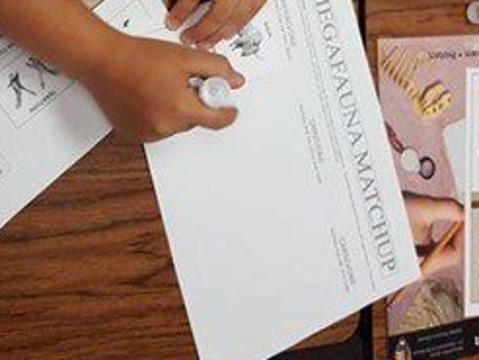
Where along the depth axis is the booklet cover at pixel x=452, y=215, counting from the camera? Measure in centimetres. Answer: That's 87.8 cm.
